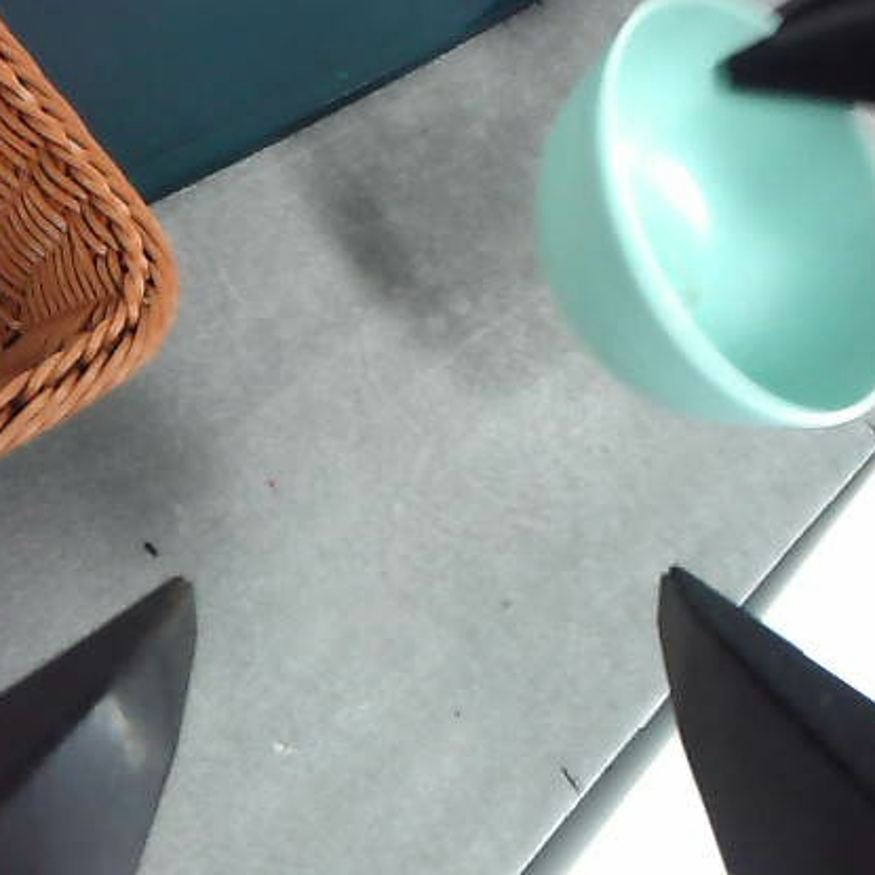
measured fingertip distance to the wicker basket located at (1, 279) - 220 mm
